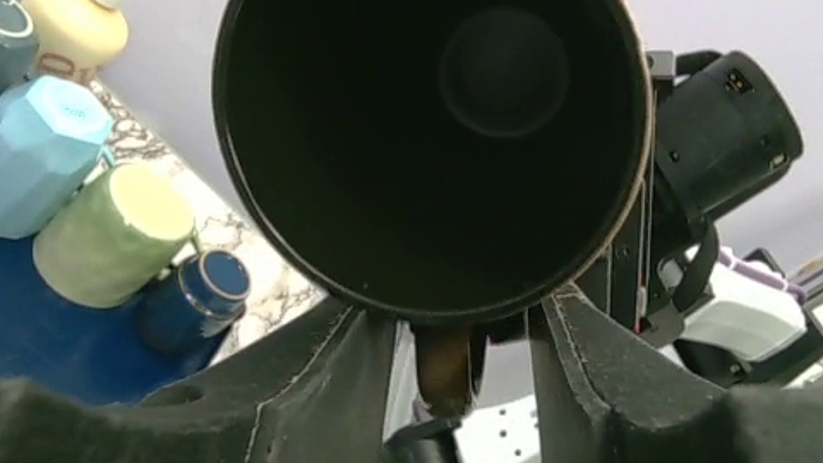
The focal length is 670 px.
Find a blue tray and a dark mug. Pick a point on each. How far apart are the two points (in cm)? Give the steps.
Blue tray: at (2, 324), depth ≈ 45.9 cm
Dark mug: at (189, 304), depth ≈ 52.7 cm
Difference in the image plane ≈ 10.0 cm
Depth difference = 52.7 - 45.9 = 6.8 cm
Total distance = √(difference in the image plane² + depth difference²) = √(10.0² + 6.8²) = 12.1 cm
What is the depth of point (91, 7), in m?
0.54
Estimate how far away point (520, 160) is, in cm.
15.3
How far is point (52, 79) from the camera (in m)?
0.48
